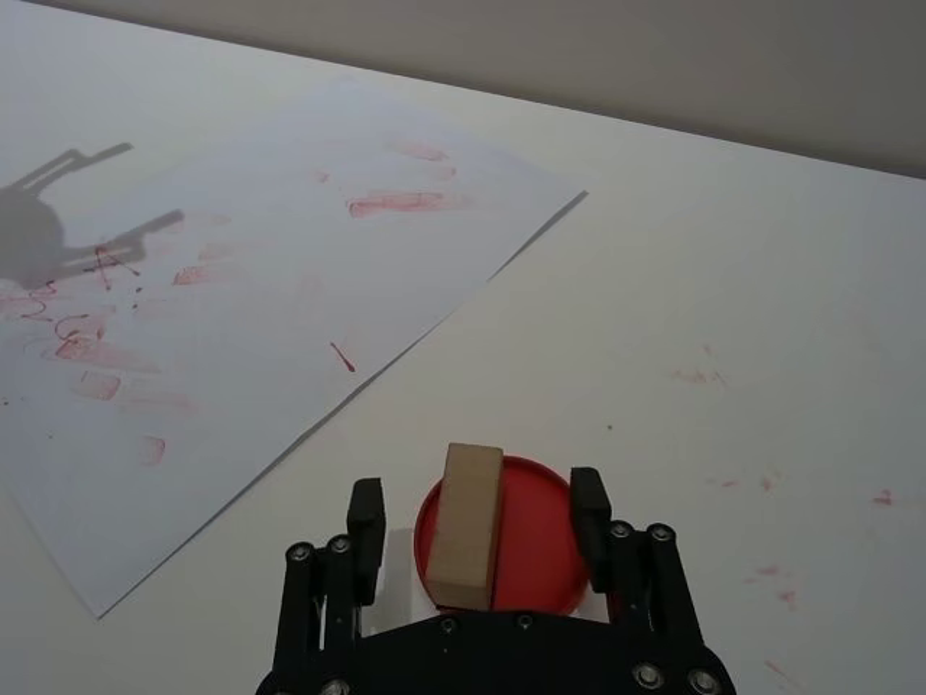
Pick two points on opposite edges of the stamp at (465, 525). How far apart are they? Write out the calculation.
Actual span ≈ 2.0 cm
Endpoints: (436, 522), (498, 530)
Span in the image = √((498 − 436)² + (530 − 522)²) = 63 px
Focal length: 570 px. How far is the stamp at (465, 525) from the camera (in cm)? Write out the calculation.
Depth = focal length × actual span / span in the image = 570 × 2.0 / 63 = 18.1 cm
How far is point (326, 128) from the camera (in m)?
0.371
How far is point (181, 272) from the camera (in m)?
0.295
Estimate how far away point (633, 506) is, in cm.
21.7
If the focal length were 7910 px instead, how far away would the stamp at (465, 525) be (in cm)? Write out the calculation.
Depth = focal length × actual span / span in the image = 7910 × 2.0 / 63 = 251.1 cm
